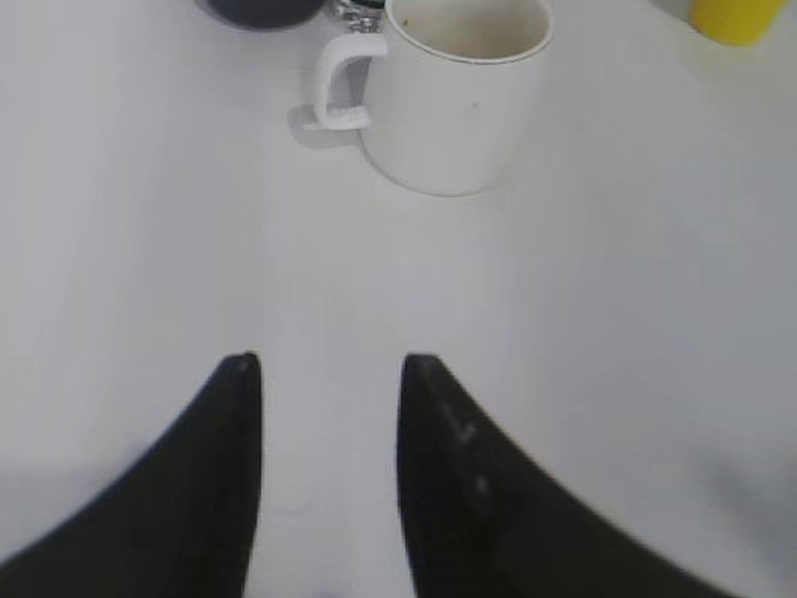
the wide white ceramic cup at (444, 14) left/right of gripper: right
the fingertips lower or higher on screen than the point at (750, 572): higher
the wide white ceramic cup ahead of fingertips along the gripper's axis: 31 centimeters
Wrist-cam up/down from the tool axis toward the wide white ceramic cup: up
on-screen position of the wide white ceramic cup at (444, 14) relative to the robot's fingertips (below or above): above
